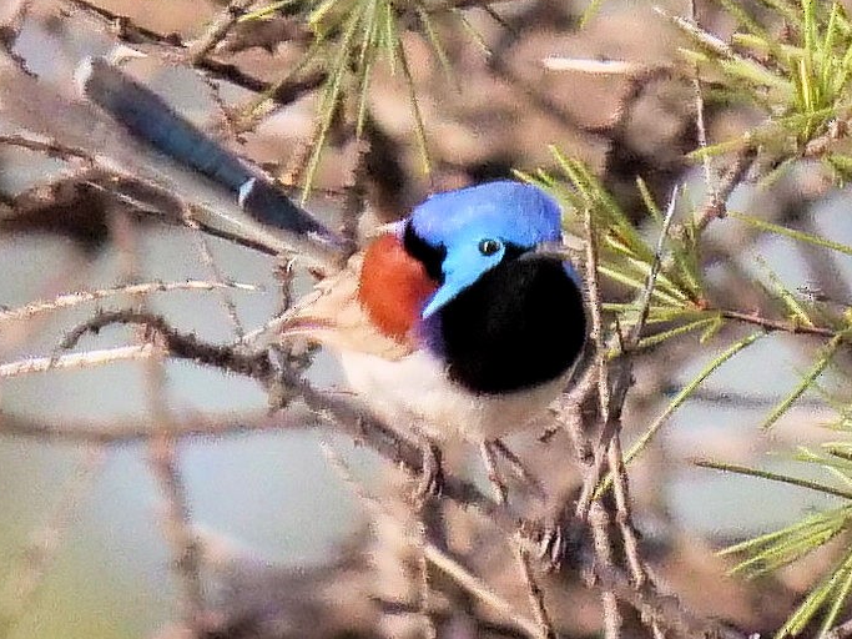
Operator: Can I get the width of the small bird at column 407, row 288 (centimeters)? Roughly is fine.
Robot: 4
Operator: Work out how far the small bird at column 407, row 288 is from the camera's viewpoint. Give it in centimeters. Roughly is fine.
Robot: 32
